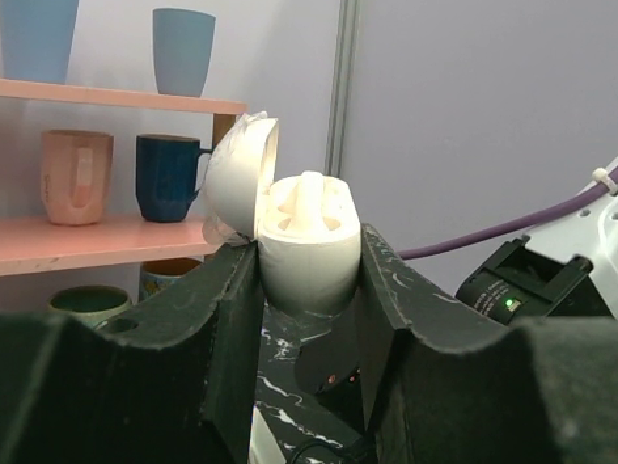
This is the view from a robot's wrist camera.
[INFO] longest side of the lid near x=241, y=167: 0.034 m
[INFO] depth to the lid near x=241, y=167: 0.119 m
